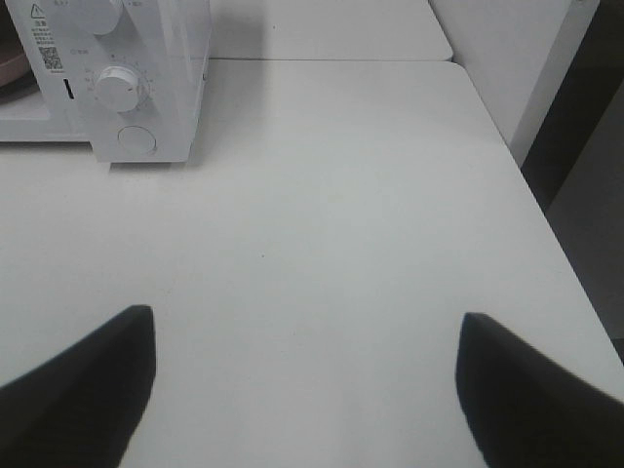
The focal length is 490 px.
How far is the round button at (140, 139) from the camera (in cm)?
47.7
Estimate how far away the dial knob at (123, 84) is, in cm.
44.5
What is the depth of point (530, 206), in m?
0.512
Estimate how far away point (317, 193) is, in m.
0.512
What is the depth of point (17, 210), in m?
0.479
